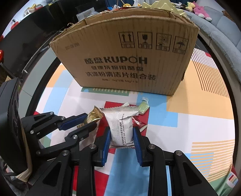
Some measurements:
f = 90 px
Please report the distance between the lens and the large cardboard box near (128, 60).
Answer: I'd estimate 120 mm.
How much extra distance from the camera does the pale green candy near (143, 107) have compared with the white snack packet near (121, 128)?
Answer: 65 mm behind.
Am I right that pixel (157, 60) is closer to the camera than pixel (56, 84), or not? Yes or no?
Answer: Yes.
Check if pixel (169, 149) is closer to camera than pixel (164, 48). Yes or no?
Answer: No.
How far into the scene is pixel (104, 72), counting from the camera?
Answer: Close to 157 mm.
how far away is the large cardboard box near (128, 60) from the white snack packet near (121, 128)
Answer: Somewhere around 92 mm.
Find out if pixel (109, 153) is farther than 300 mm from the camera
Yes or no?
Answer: No.
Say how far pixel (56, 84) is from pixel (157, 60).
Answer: ~343 mm
